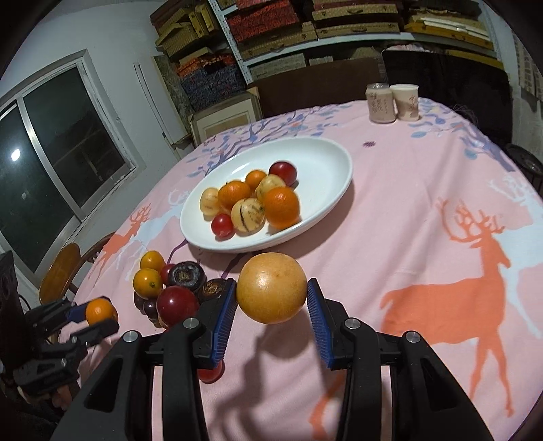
Let me know the depth of point [353, 338]. Report lengths in inches. 2.7 inches
Can you measure point [109, 330] to the plate near [326, 163]? Report lengths in inches. 13.4 inches
Compare point [374, 207] with the plate near [326, 163]: which one is closer to the camera? Point [374, 207]
